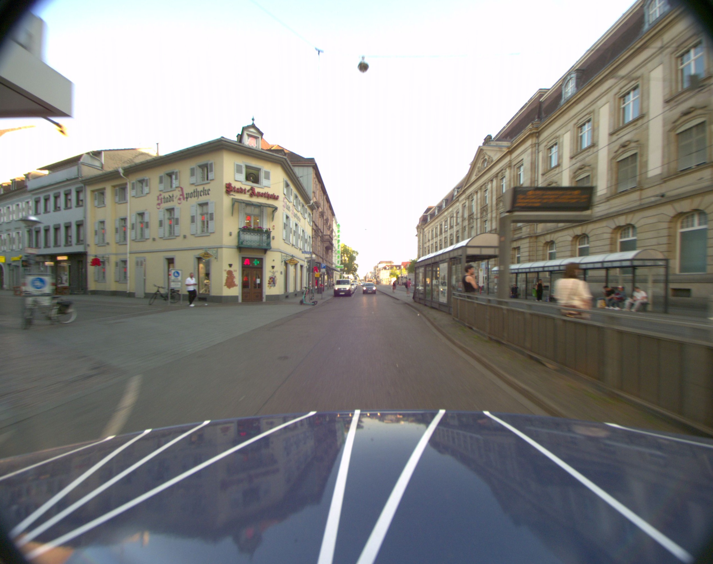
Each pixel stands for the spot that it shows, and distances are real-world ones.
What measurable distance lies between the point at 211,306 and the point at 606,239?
27.8 m

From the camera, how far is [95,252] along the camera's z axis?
22775 mm

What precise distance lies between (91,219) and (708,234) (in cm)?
4347

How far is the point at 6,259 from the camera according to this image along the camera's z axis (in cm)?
2944

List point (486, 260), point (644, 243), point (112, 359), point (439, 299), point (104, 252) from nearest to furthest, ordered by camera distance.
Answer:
point (112, 359) < point (486, 260) < point (439, 299) < point (644, 243) < point (104, 252)

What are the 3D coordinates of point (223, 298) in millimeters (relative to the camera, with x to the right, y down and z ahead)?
(-8699, 878, 16185)

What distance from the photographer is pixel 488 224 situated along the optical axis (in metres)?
35.5

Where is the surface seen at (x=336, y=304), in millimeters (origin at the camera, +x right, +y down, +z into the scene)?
(-1612, 1452, 18571)

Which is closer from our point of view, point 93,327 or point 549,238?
point 93,327

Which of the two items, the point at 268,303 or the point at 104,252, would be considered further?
the point at 104,252

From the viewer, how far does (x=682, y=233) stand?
14658 mm

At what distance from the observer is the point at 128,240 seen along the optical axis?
19945 millimetres

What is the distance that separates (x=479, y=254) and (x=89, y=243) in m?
32.0

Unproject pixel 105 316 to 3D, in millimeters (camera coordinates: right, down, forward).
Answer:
(-11192, 1415, 11107)

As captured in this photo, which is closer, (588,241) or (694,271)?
(694,271)

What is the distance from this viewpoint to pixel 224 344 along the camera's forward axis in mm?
6804

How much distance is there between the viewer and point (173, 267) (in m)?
17.9

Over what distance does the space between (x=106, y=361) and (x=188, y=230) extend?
14.6 metres

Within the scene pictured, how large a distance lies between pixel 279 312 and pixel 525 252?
26290 millimetres

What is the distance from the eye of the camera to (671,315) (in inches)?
479

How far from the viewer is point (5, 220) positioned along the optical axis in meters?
29.8

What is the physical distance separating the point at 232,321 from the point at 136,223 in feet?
54.3

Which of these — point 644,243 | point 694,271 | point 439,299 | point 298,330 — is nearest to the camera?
point 298,330
